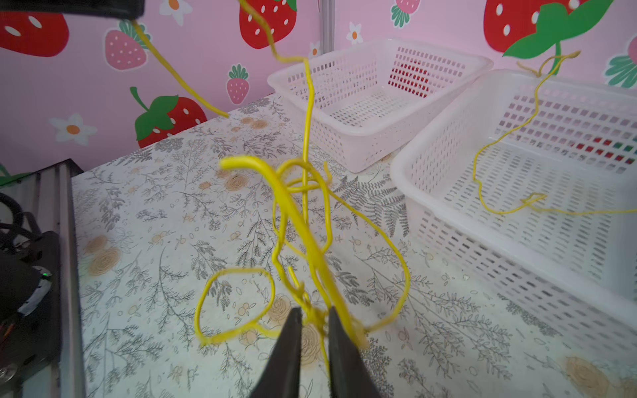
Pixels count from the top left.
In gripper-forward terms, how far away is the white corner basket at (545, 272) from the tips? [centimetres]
4.9

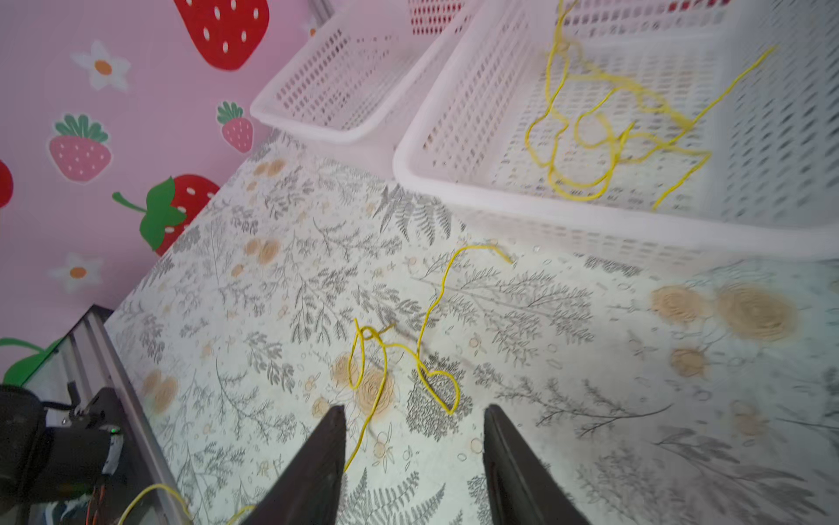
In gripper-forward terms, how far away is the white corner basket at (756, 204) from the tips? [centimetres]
11.7

